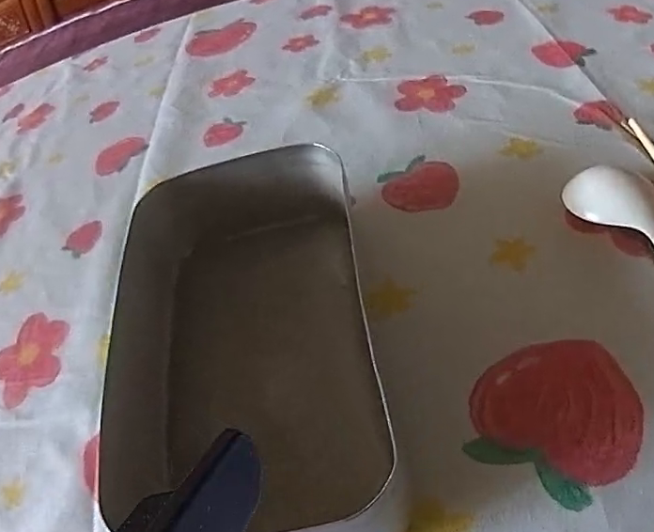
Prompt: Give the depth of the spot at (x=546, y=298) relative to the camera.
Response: 0.274 metres

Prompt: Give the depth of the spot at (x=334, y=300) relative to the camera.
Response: 0.306 metres

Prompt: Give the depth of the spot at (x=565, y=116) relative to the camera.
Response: 0.370 metres

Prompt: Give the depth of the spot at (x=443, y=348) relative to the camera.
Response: 0.271 metres

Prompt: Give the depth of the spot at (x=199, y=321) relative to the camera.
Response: 0.315 metres

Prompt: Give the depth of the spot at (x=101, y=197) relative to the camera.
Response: 0.429 metres

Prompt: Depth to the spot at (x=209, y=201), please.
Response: 0.337 metres

